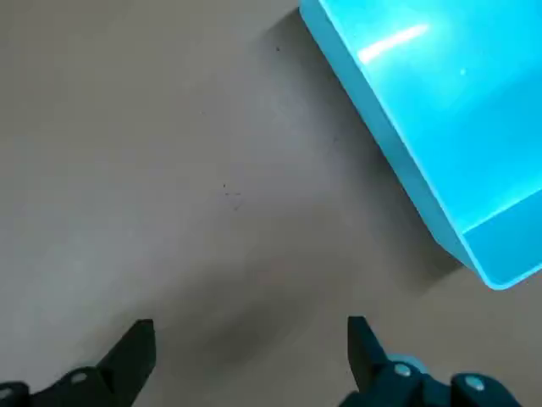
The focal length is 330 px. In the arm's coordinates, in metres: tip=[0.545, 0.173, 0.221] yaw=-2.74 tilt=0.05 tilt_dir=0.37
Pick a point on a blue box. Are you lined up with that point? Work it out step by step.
Blue box: at (441, 76)
Where the gripper would land: (274, 232)
Error right in the picture ≈ 0.174 m
Error up in the picture ≈ 0.165 m
Picture right, in the arm's axes = (cos(yaw), sin(yaw)) = (cos(-2.74), sin(-2.74)) = (-0.920, -0.391)
Picture up, in the arm's axes = (-sin(yaw), cos(yaw)) = (0.391, -0.920)
Move = error right × picture right + error up × picture up = 0.174 × (-0.920, -0.391) + 0.165 × (0.391, -0.920) = (-0.096, -0.220) m
Goal = tip + move = (0.545, 0.173) + (-0.096, -0.220) = (0.449, -0.047) m
Length of the move = √((-0.096)² + (-0.220)²) = 0.240 m
Lined up (within 0.02 m)? 0.240 ≥ 0.02, so no
